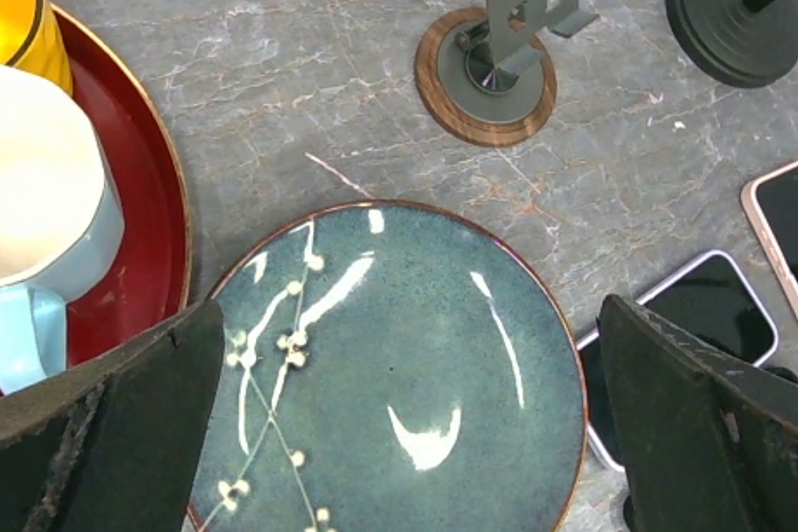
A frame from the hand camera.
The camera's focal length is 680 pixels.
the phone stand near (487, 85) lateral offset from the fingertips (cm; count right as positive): 4
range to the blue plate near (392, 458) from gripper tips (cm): 22
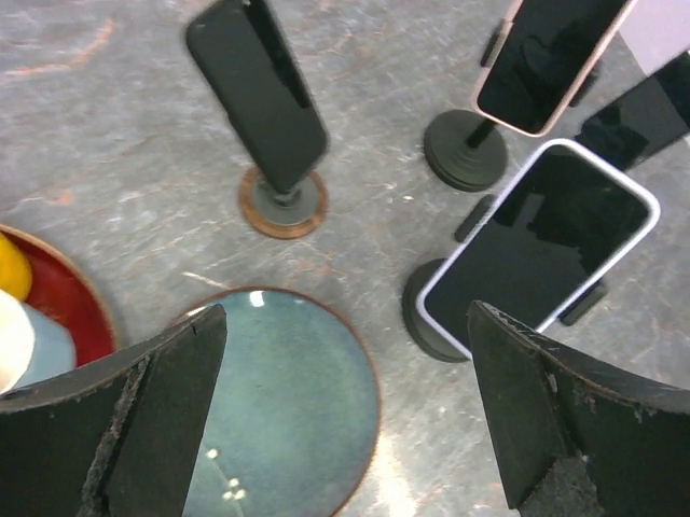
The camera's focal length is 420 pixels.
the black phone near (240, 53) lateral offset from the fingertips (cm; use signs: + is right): -8
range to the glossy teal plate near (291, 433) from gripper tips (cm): 27
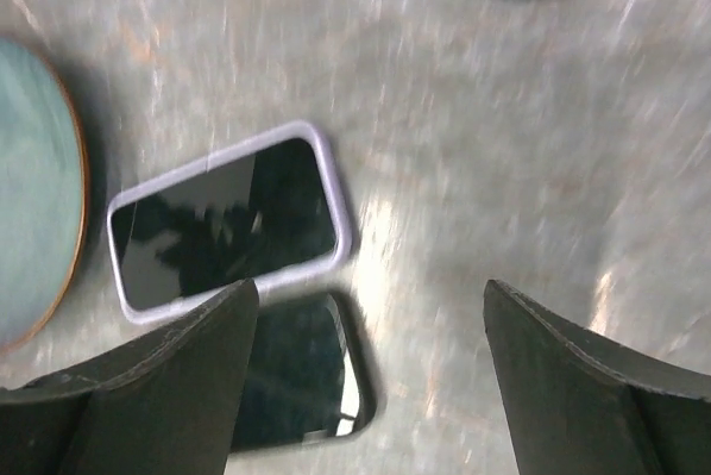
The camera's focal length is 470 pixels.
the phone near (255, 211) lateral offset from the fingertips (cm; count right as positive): -6
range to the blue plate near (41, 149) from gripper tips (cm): 28
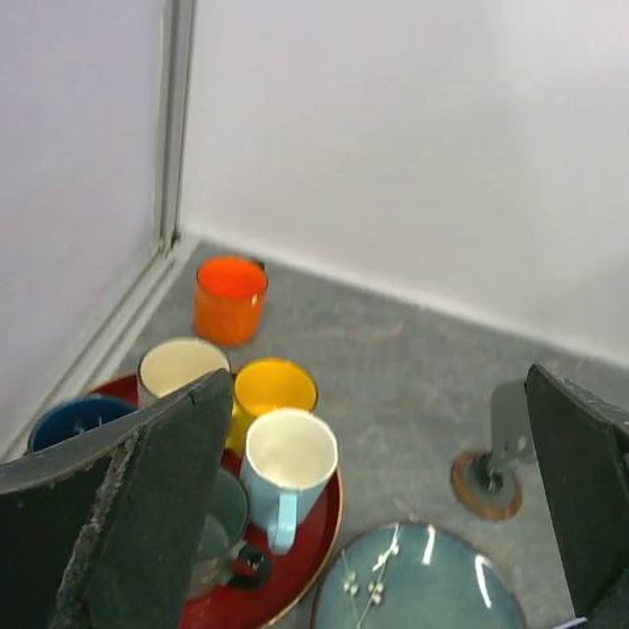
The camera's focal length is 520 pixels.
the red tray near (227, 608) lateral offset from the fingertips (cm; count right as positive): -13
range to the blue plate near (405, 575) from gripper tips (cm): 43
